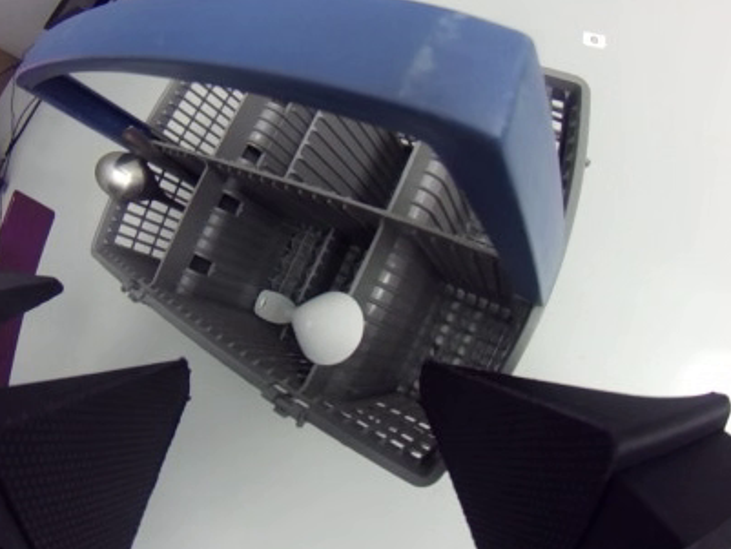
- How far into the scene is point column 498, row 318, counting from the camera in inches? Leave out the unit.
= 8.9
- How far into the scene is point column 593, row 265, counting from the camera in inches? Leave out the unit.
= 8.5
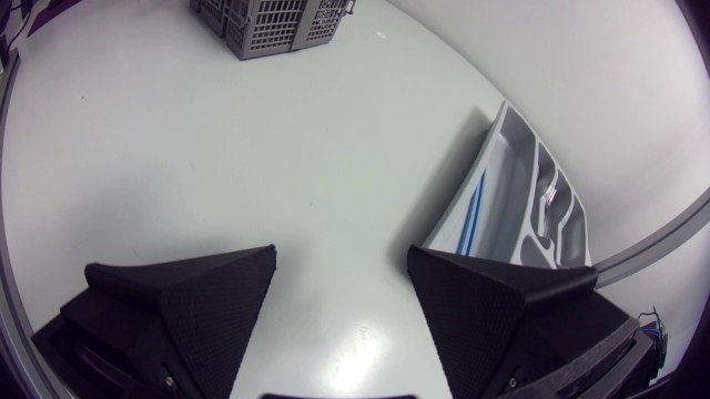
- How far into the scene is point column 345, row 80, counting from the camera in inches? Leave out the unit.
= 11.3
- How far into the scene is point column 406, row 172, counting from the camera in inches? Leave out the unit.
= 9.8
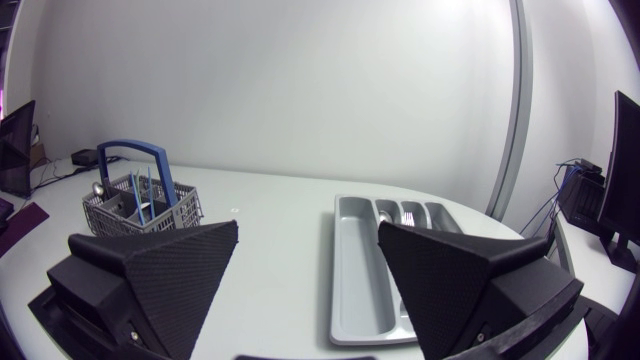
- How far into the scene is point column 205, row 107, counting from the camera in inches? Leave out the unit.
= 29.2
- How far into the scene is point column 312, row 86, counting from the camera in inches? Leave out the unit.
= 27.5
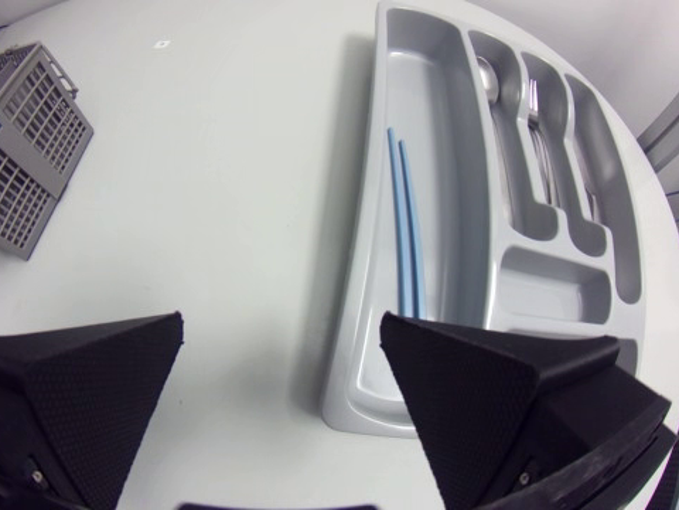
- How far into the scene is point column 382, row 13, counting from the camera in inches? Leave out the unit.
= 9.3
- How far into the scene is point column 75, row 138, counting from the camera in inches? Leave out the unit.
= 7.8
